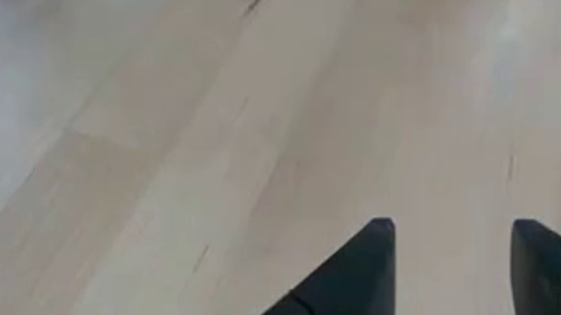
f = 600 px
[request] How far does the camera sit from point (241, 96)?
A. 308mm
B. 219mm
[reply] A. 308mm
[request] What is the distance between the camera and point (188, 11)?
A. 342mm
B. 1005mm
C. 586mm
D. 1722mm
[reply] A. 342mm
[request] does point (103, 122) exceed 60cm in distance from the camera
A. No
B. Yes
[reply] A. No
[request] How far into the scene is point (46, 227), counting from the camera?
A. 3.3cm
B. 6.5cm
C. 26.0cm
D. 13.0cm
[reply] C. 26.0cm
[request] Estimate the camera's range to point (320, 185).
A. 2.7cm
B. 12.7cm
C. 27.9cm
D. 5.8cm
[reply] C. 27.9cm
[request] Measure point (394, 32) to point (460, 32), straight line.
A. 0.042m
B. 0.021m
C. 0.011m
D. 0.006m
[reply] A. 0.042m
